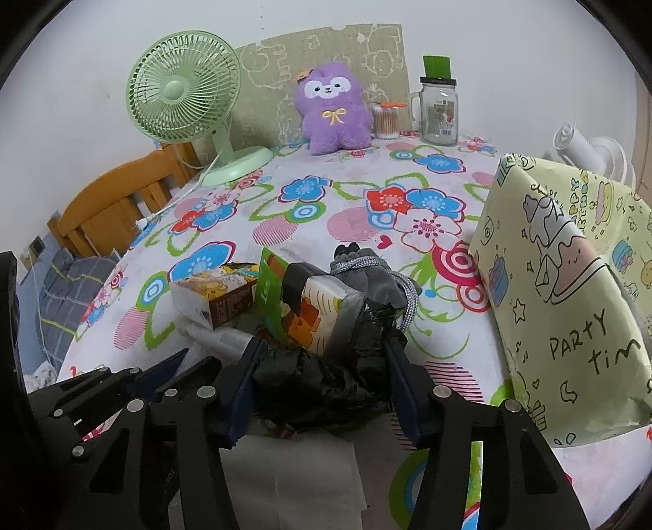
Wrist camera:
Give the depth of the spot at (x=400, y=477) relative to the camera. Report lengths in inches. The spot at (x=400, y=477) appears at a camera distance of 3.8 in.
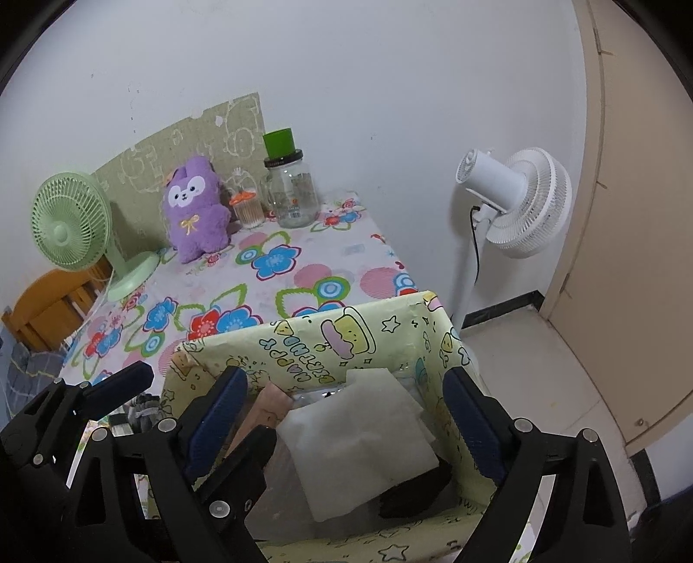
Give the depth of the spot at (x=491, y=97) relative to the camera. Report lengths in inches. The spot at (x=491, y=97) appears at a camera distance of 18.8 in.
